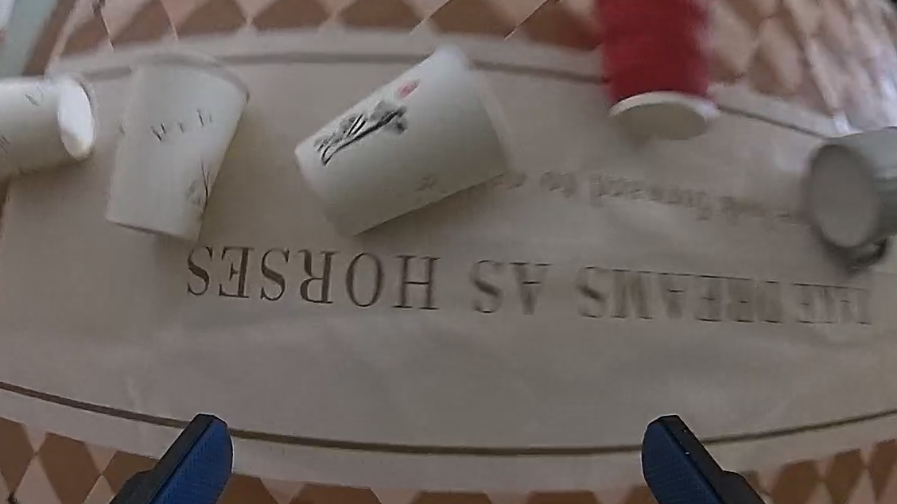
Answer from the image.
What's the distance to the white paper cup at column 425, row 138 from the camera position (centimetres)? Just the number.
21

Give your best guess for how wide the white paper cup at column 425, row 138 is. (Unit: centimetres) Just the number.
6

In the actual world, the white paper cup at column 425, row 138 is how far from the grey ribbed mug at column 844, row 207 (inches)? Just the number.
11

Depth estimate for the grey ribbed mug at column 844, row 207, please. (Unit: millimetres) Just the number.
247

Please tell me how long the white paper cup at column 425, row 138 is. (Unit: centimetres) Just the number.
9

